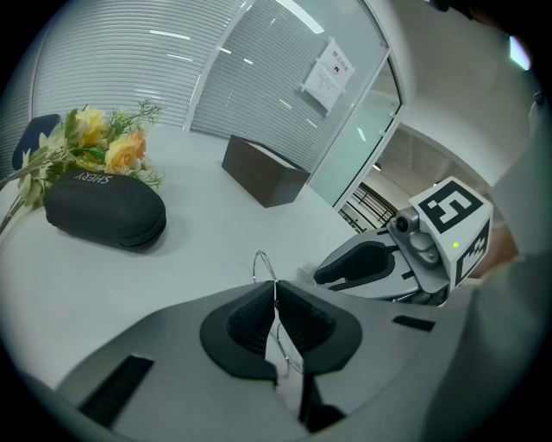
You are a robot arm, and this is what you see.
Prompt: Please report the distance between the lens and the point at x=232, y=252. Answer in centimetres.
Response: 16 cm

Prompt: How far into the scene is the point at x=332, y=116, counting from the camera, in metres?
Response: 0.87 m

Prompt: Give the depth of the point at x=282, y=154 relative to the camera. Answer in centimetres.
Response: 93 cm

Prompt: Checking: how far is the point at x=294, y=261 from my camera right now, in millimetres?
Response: 199 mm

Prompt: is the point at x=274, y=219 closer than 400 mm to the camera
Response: yes

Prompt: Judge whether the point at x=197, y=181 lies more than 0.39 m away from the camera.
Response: no

